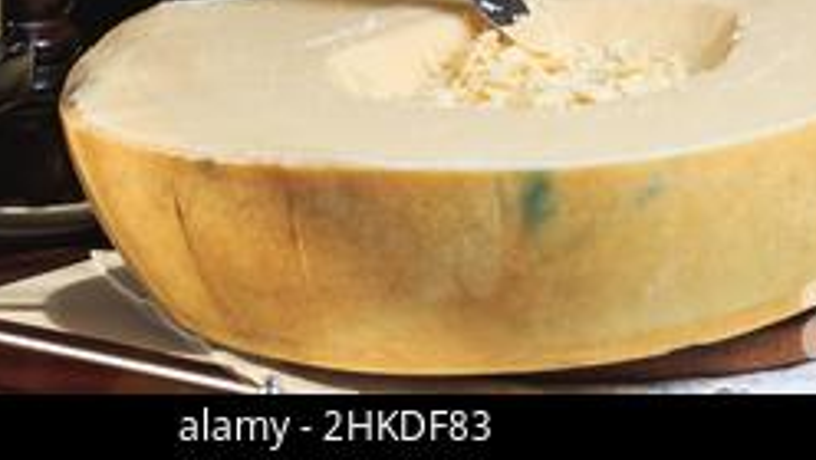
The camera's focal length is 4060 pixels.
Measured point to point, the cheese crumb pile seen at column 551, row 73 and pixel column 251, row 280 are 0.6 feet apart.
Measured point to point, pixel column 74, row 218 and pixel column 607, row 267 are 1.3 feet apart.
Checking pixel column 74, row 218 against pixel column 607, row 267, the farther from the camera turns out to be pixel column 74, row 218.
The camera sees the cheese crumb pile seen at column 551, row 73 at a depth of 6.3 feet.
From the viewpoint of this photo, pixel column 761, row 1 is 6.6 feet away.
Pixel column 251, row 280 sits 6.1 feet from the camera.
